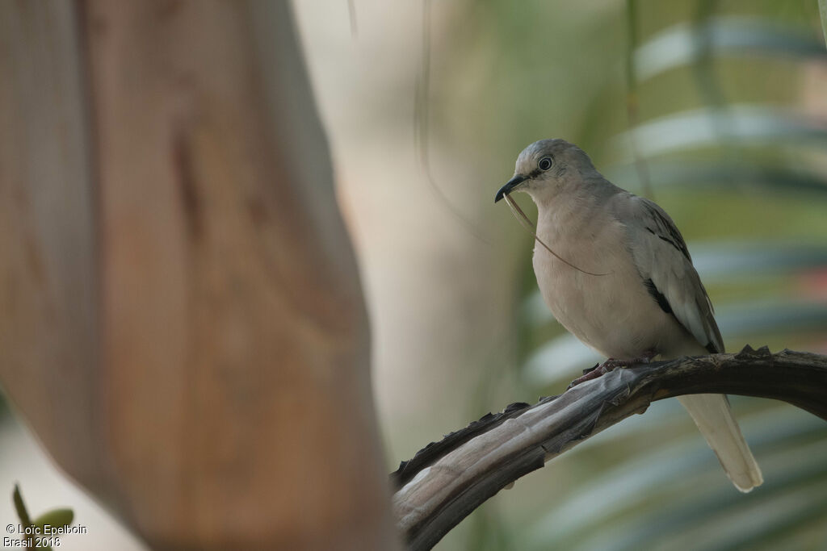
Tell me how long the grey dove located at column 623, row 281 is, end to end. [inches]
Answer:
around 6.6 inches
how wide the grey dove located at column 623, row 281 is? [inches]
Answer:
around 2.4 inches
please estimate depth for the grey dove located at column 623, row 281
[inches]
Answer:
around 19.1 inches
